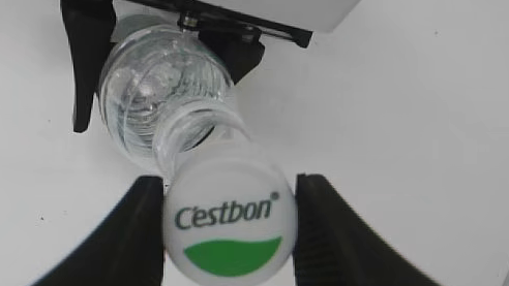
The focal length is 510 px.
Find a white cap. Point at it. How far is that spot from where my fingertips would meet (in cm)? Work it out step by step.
Where the fingertips would meet: at (231, 215), depth ≈ 12.1 cm
White cap: at (230, 218), depth ≈ 10.8 cm
Ahead = object depth - fingertip depth = 10.8 - 12.1 = -1.3 cm
Right of the fingertips ≈ 0.0 cm
Down from the fingertips ≈ -0.2 cm
Total distance = √(ahead² + right² + down²) = √((-1.3)² + 0.0² + (-0.2)²) = 1.3 cm
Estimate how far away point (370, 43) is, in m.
0.35
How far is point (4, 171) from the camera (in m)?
0.31
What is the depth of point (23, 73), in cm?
29.8
